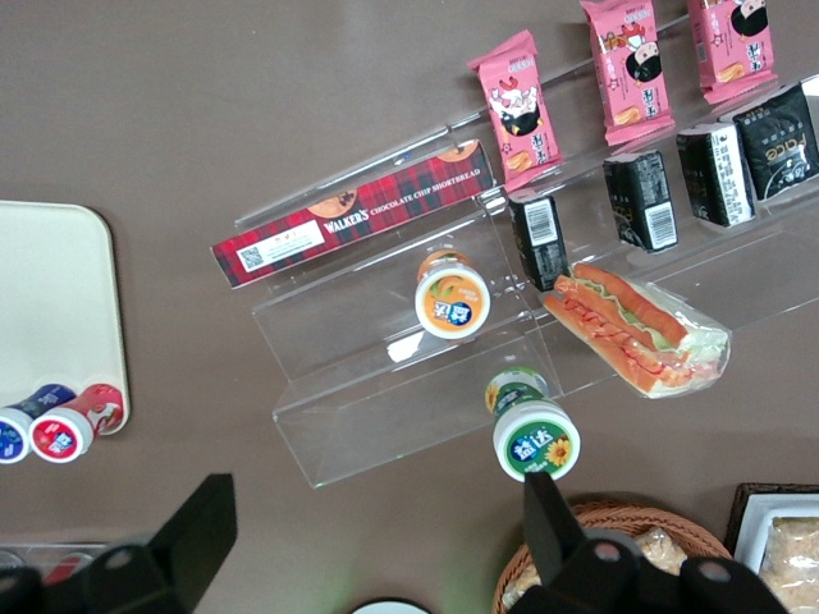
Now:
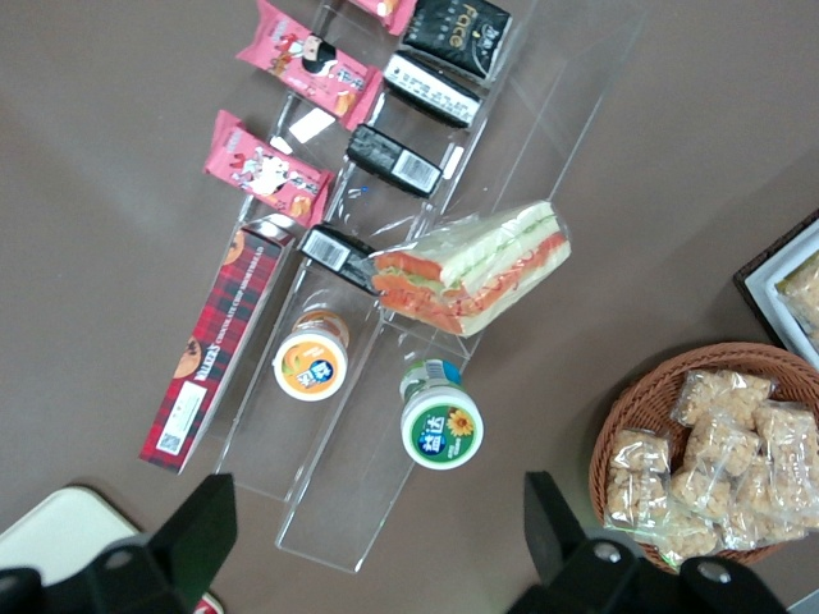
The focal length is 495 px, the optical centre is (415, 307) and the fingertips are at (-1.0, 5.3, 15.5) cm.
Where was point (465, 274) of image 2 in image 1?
[691, 349]
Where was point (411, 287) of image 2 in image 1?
[614, 317]
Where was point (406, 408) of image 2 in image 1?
[524, 405]
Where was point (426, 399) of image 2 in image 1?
[552, 413]
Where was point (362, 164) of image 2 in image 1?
[623, 181]
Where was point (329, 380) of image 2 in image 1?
[458, 326]
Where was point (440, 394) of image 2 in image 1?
[564, 418]
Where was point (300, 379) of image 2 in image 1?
[437, 306]
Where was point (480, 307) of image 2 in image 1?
[674, 382]
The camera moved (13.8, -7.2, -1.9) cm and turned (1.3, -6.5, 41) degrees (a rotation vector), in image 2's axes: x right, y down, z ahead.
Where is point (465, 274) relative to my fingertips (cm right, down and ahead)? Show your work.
Same point in image 1: (691, 349)
Lens distortion: small
Corrected for the turn = (691, 349) rotated by (-1.3, 6.5, -41) degrees = (724, 138)
Parallax in x = 724 − 465 = 259 px
Pixels from centre = 724 − 415 = 309 px
Depth = (focal length × move right − pixels from centre × move ahead) ÷ parallax = (495 × 13.8 − 309 × (-1.9)) ÷ 259 = (6831 − (-587.1)) ÷ 259 = 7418.1 ÷ 259 = 28.6 cm
Right of the camera = (x − centre x) × depth ÷ focal length = (465 − 415) × 28.6 ÷ 495 = 2.9 cm
Down from the camera = (y − centre y) × depth ÷ focal length = (274 − 307) × 28.6 ÷ 495 = -1.9 cm
Offset = (right, down, depth) − fingertips = (2.9, -1.9, 28.6) − (-1.0, 5.3, 15.5) = (3.9, -7.2, 13.1) cm
Between the fingers? no
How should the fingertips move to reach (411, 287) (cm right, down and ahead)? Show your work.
Same point in image 1: (614, 317)
Lens distortion: small
Corrected for the turn = (614, 317) rotated by (-1.3, 6.5, -41) degrees = (636, 169)
Parallax in x = 636 − 411 = 225 px
Pixels from centre = 636 − 415 = 221 px
Depth = (focal length × move right − pixels from centre × move ahead) ÷ parallax = (495 × 13.8 − 221 × (-1.9)) ÷ 225 = (6831 − (-419.9)) ÷ 225 = 7250.9 ÷ 225 = 32.2 cm
Right of the camera = (x − centre x) × depth ÷ focal length = (411 − 415) × 32.2 ÷ 495 = -0.3 cm
Down from the camera = (y − centre y) × depth ÷ focal length = (287 − 307) × 32.2 ÷ 495 = -1.3 cm
Offset = (right, down, depth) − fingertips = (-0.3, -1.3, 32.2) − (-1.0, 5.3, 15.5) = (0.7, -6.6, 16.7) cm
Between the fingers? no
